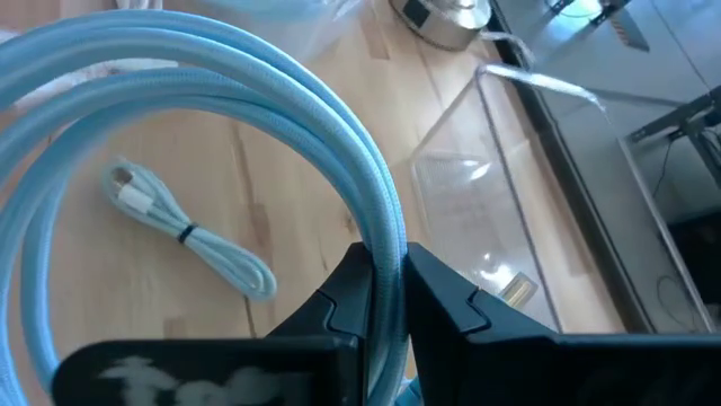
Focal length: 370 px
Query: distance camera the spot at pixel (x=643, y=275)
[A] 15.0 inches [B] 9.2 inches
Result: [A]
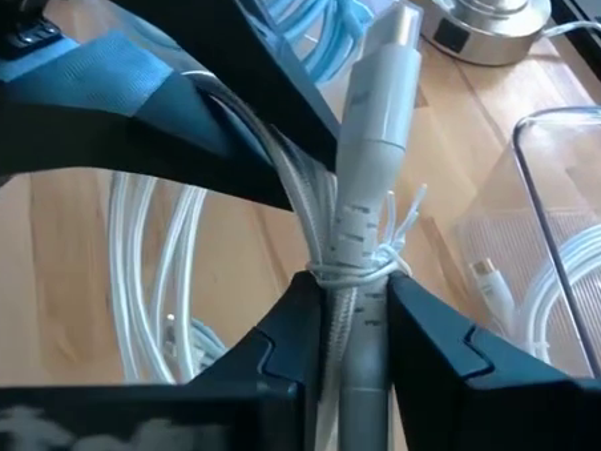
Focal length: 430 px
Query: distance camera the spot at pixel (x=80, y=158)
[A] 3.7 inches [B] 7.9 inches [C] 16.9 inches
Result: [A]
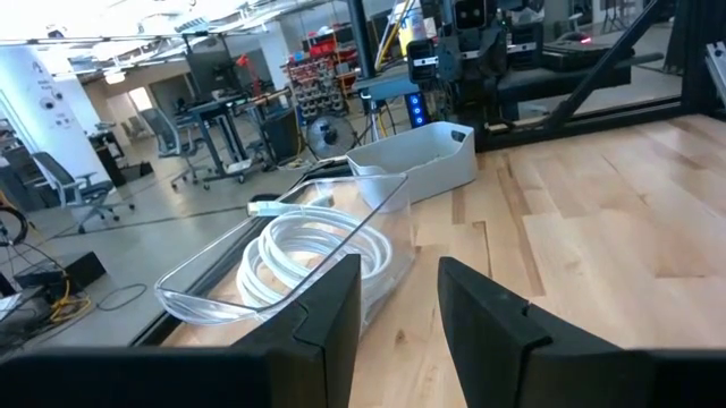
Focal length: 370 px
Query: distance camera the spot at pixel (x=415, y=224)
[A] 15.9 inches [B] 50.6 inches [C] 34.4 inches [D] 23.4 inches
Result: [A]
